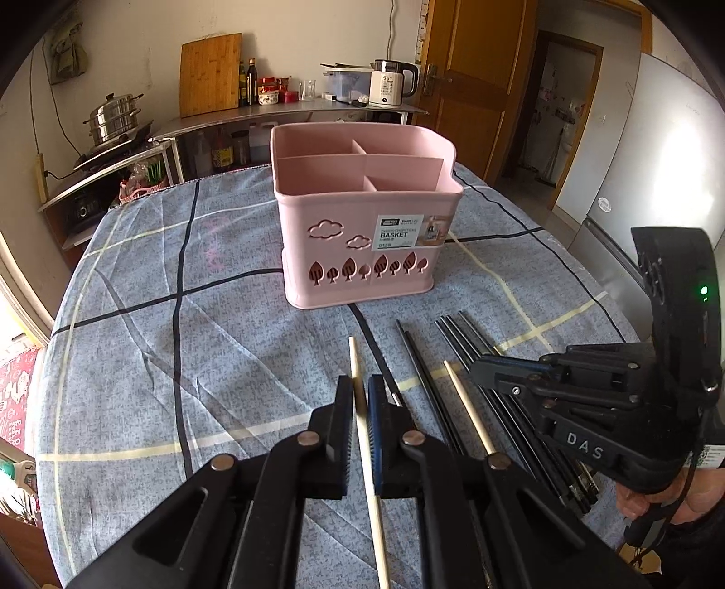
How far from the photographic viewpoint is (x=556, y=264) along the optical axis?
1.066 ft

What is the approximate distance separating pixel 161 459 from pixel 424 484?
188 mm

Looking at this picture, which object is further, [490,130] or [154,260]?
[490,130]

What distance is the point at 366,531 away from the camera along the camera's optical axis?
13.3 cm

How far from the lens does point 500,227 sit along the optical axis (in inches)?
14.86

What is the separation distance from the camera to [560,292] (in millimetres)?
288

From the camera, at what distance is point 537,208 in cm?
220.8

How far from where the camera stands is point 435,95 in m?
1.052

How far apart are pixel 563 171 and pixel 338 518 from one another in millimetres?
3095

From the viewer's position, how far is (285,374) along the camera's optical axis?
199 millimetres

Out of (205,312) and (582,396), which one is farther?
(205,312)

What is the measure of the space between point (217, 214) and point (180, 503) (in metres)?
0.367

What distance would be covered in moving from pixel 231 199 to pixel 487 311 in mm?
372

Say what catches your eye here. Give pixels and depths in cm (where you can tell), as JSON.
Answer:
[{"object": "pale wooden chopstick", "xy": [355, 363]}, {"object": "pink basket", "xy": [362, 245], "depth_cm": 21.2}, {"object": "checked tablecloth", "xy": [181, 363], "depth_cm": 19.2}]

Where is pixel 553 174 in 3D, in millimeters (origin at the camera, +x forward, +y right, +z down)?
(2809, 2685, -1890)

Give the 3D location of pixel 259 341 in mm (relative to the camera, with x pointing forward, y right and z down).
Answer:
(212, -78, 24)

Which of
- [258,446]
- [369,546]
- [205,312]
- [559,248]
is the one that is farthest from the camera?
[559,248]

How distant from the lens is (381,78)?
2.846 feet
